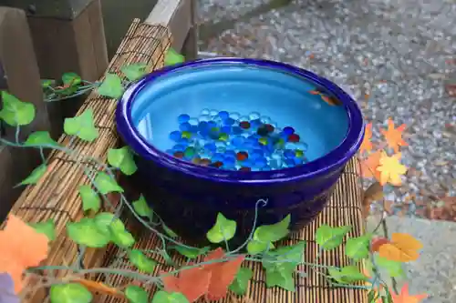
<question>Calculate the distance from the orange maple leaf @ 221,273 to the glazed blue bowl rim @ 242,176.</question>
<answer>About 0.5 feet, straight-line.</answer>
<question>Tell me the distance between the camera and the orange maple leaf @ 221,273.</question>
<answer>4.0 feet.</answer>
<question>length the glazed blue bowl rim please</question>
<answer>Probably 1.3 feet.</answer>
